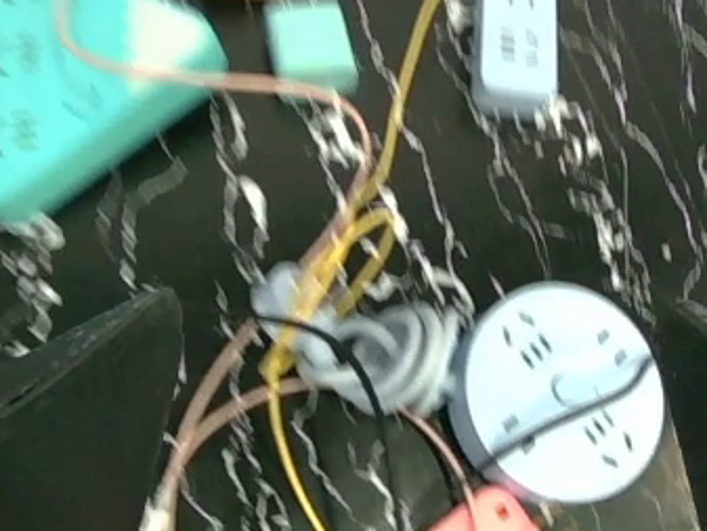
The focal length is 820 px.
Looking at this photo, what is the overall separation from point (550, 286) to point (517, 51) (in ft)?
0.432

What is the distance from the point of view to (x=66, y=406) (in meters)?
0.104

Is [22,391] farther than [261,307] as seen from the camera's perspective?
No

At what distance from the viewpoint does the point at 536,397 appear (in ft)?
1.232

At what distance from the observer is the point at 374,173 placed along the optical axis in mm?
438

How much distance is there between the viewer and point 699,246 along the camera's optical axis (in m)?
0.449

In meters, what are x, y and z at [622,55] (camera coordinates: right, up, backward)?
(0.166, 0.130, -0.486)

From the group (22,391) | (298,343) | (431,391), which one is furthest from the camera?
(298,343)

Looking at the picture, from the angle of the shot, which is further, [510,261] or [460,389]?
[510,261]

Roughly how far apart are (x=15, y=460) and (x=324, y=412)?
30.7 cm

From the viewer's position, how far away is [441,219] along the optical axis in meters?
0.434

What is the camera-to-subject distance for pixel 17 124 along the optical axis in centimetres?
38.5

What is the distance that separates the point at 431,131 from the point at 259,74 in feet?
0.326

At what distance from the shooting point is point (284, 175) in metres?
0.432

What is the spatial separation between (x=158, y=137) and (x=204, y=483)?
0.572 ft

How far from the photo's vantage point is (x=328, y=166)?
437 mm

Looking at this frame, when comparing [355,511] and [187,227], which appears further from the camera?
[187,227]

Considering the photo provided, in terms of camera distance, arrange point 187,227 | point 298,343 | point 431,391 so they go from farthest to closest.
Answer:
point 187,227, point 298,343, point 431,391

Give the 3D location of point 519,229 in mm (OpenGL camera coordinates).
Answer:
(90, 19, -438)

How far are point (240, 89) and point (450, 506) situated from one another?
239mm

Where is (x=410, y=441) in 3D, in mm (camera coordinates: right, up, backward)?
(27, -83, -395)

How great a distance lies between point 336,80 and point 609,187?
0.541 ft

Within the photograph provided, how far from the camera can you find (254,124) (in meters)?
0.439
